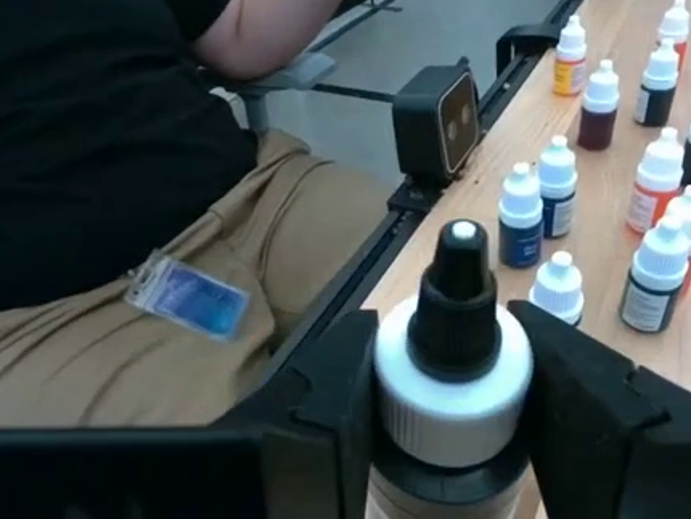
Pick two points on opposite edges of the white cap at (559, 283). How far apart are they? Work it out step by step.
Physical size ~ 1.7 cm
Edge pixels: (536, 272), (582, 295)
Size in pixels = sqrt((582 - 536)**2 + (295 - 272)**2) = 51 px
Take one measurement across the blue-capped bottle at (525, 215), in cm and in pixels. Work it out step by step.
Physical size ~ 1.7 cm
Edge pixels: (500, 215), (542, 215)
Size in pixels = 542 - 500 = 42 px
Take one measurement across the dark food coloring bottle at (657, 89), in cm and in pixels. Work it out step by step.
Physical size ~ 4.7 cm
Edge pixels: (649, 125), (670, 41)
Size in pixels = sqrt((670 - 649)**2 + (125 - 41)**2) = 87 px
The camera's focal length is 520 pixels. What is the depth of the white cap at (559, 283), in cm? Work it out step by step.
Distance from the camera = focal length * physical size / size in pixels = 520 * 1.7 / 51 = 17.3 cm
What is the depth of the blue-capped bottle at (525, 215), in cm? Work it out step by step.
Distance from the camera = focal length * physical size / size in pixels = 520 * 1.7 / 42 = 21.0 cm
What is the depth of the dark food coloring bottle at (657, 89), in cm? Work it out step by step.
Distance from the camera = focal length * physical size / size in pixels = 520 * 4.7 / 87 = 28.1 cm
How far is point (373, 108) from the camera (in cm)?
217.8
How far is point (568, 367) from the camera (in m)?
0.077
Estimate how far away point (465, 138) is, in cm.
28.2
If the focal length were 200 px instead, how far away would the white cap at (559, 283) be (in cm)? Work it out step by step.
Distance from the camera = focal length * physical size / size in pixels = 200 * 1.7 / 51 = 6.7 cm
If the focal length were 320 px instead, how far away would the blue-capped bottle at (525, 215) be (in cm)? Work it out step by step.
Distance from the camera = focal length * physical size / size in pixels = 320 * 1.7 / 42 = 13.0 cm
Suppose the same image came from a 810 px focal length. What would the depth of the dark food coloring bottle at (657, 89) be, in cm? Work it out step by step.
Distance from the camera = focal length * physical size / size in pixels = 810 * 4.7 / 87 = 43.8 cm
